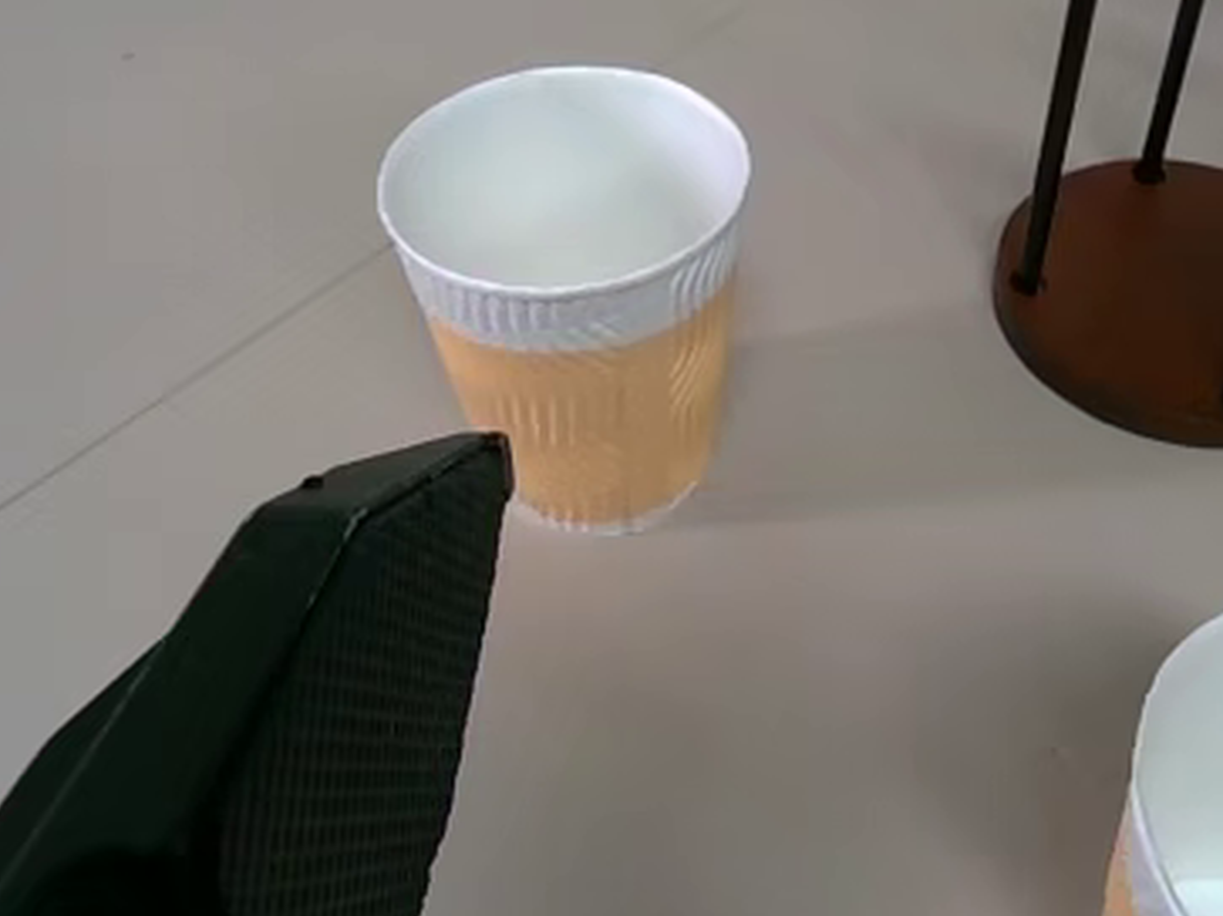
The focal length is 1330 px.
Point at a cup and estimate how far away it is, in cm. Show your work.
Pixel: (557, 203)
Edge pixels: (525, 505), (577, 67)
Size in the image = sqrt((577 - 525)^2 + (505 - 67)^2) = 441 px
Physical size ≈ 9.6 cm
Distance from the camera = focal length * physical size / size in the image = 1330 * 9.6 / 441 = 29.0 cm
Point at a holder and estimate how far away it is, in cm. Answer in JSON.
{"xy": [1164, 335], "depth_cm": 34.1}
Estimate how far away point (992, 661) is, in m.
0.294
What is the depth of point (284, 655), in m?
0.066
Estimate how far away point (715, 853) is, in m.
0.264
